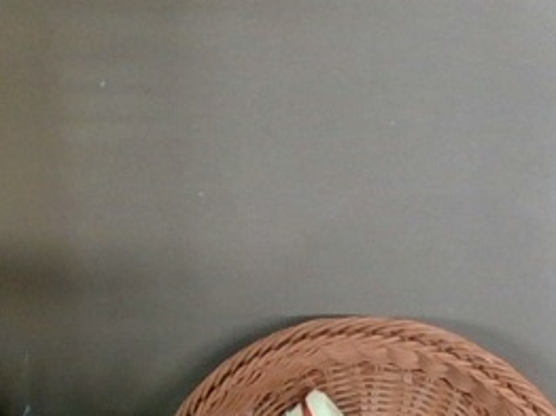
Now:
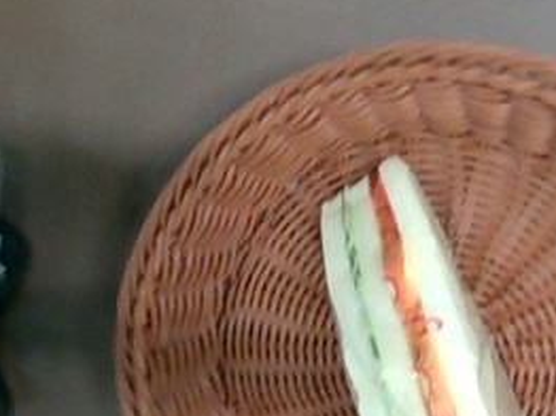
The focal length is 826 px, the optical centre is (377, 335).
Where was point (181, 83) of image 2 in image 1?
[163, 353]
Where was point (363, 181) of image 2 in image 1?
[297, 407]
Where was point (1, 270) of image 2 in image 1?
out of view
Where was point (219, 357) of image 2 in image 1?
out of view
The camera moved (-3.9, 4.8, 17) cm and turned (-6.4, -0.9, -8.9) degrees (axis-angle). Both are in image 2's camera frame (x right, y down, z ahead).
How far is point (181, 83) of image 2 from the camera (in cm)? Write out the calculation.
Match in image 1: (163, 353)
Lens distortion: small
With the camera's turn undone = (163, 353) rotated by (6.4, 0.9, 8.9) degrees = (182, 229)
Disparity in y = 229 - 83 = 146 px
Pixels from centre = 229 - 335 = -106 px
Depth = (focal length · move down - pixels from centre · move ahead) / disparity = (826 · 4.8 - (-106) · 17) / 146 = (3964.8 - (-1802)) / 146 = 5766.8 / 146 = 39.5 cm
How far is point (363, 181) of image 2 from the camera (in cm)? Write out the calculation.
Match in image 1: (297, 407)
Lens distortion: small
With the camera's turn undone = (297, 407) rotated by (6.4, 0.9, 8.9) degrees = (307, 303)
Disparity in y = 303 - 181 = 122 px
Pixels from centre = 303 - 335 = -32 px
Depth = (focal length · move down - pixels from centre · move ahead) / disparity = (826 · 4.8 - (-32) · 17) / 122 = (3964.8 - (-544)) / 122 = 4508.8 / 122 = 37.0 cm
